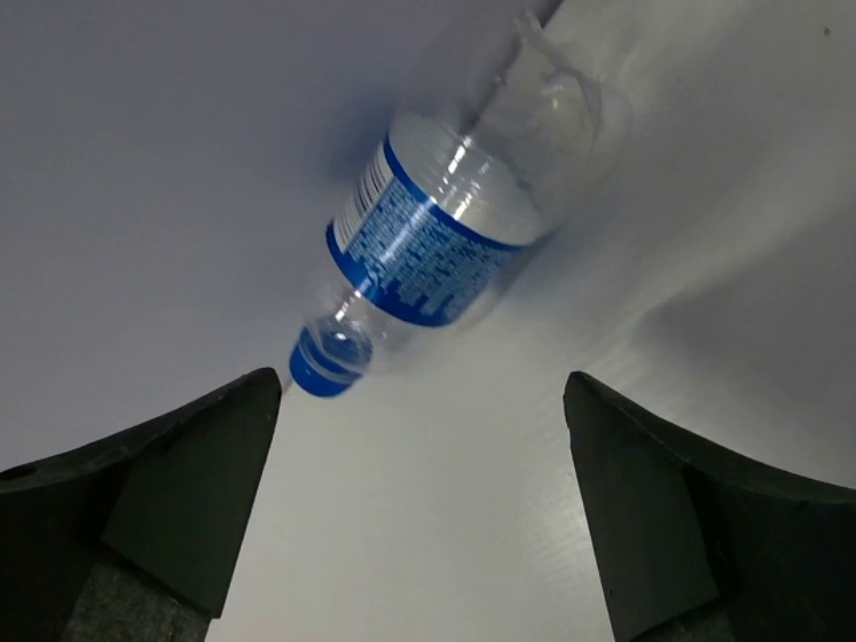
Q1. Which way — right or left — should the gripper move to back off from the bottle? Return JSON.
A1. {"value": "left"}

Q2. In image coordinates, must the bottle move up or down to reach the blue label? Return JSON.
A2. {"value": "down"}

